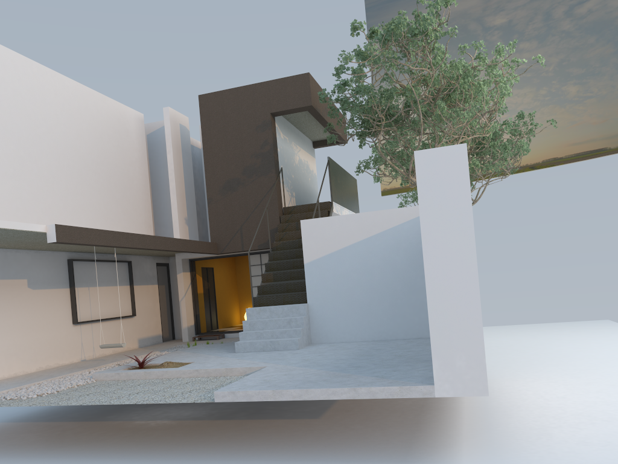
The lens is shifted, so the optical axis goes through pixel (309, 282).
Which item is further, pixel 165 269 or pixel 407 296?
pixel 165 269

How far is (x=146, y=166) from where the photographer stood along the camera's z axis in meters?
13.4

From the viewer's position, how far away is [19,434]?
7.79m

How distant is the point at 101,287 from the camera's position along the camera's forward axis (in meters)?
11.4

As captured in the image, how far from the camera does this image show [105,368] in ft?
30.6

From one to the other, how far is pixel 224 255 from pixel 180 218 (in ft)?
4.71

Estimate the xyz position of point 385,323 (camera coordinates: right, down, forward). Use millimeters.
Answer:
(1334, 712, 9236)

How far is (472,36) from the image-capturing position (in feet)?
71.1

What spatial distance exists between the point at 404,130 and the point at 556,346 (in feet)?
19.0

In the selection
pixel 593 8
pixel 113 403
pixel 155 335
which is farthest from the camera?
pixel 593 8

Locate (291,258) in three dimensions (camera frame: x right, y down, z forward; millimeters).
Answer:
(-353, -495, 10944)

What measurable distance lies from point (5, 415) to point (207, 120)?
7.49m

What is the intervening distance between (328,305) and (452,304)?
4.63 m

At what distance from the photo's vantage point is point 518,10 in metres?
20.6

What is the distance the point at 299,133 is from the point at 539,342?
7991 millimetres

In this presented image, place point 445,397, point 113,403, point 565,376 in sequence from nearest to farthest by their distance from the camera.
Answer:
point 113,403, point 445,397, point 565,376

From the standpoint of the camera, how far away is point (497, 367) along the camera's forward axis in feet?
32.3

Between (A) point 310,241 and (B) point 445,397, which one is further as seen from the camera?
(A) point 310,241

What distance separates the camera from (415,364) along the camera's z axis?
6382 mm

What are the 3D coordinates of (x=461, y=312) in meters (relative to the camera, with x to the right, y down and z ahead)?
(1.43, 0.28, 5.00)

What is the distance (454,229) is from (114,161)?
9545mm

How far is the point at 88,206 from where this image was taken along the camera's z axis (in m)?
11.2

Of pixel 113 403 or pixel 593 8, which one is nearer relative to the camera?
pixel 113 403
